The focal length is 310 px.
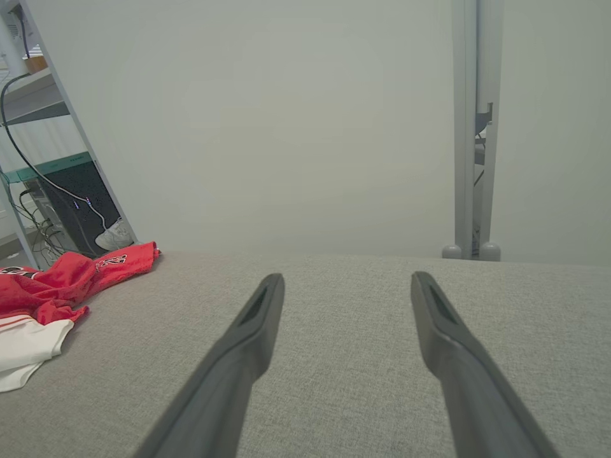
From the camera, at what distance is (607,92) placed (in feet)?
1.349

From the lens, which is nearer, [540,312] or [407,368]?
[407,368]

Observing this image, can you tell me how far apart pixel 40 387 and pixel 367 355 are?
0.933ft

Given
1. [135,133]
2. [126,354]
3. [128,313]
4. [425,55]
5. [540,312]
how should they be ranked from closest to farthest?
[540,312], [126,354], [128,313], [425,55], [135,133]

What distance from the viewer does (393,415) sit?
17.5 centimetres

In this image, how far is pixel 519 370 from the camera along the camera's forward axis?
182 millimetres

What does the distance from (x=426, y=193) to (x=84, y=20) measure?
0.846 meters

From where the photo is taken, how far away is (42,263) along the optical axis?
1737 mm

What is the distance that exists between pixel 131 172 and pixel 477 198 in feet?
2.890

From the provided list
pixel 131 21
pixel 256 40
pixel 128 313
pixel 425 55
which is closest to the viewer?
pixel 128 313

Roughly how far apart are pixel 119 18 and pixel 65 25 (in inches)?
7.29

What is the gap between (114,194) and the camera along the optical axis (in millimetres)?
1004

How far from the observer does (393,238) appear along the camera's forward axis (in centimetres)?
65.6

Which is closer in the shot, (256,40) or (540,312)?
(540,312)

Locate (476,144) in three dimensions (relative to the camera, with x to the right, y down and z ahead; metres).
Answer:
(0.298, -0.148, 0.528)

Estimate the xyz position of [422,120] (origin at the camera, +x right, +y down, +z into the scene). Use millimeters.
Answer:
(203, -189, 542)

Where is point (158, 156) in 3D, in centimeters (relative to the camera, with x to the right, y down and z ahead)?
(-36.8, -18.2, 85.7)

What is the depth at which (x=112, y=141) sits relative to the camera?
0.910m

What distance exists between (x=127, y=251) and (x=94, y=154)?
1.913 feet

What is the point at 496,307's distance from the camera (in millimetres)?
245

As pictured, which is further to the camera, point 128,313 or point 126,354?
point 128,313

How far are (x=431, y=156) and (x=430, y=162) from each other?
12 millimetres

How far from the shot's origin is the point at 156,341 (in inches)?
11.86
